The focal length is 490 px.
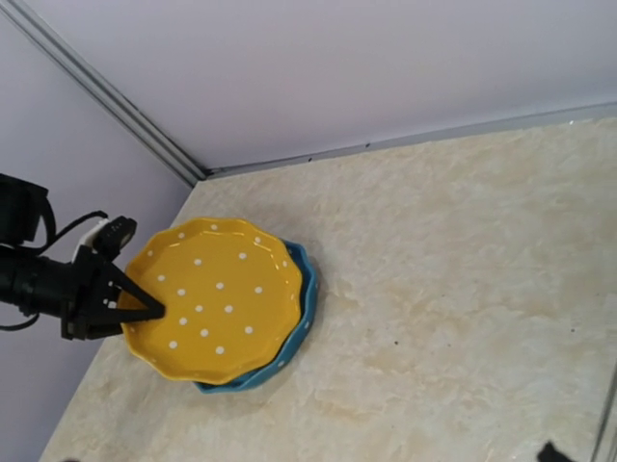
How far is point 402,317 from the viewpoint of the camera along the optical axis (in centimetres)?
44.0

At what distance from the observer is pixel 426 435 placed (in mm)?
356

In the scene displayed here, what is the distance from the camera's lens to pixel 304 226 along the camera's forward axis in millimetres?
616

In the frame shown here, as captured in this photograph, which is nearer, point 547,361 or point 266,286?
point 547,361

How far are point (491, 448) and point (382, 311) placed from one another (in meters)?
0.170

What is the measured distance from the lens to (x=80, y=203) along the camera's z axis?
78.8 centimetres

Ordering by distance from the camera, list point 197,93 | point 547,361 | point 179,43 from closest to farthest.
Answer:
point 547,361 < point 179,43 < point 197,93

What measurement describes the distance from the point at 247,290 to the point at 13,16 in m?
0.607

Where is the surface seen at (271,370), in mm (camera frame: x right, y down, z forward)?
(-32, 137, 474)

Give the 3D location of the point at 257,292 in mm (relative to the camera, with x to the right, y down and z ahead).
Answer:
(-49, 65, 522)

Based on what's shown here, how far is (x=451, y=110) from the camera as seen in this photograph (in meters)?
0.566

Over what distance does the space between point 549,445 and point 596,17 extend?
1.205 feet

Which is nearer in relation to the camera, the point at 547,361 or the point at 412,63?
the point at 547,361

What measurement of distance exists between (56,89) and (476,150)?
673 millimetres

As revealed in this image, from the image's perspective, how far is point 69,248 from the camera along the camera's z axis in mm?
772

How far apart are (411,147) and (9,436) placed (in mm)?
728

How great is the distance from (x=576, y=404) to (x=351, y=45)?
0.434 meters

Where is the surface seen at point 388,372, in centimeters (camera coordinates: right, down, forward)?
(7.4, 12.2, 41.3)

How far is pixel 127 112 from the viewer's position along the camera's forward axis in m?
0.840

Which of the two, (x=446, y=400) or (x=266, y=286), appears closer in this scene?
(x=446, y=400)

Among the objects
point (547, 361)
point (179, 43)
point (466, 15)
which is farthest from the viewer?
point (179, 43)

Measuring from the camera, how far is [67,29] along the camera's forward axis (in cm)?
72.2

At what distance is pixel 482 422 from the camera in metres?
0.336
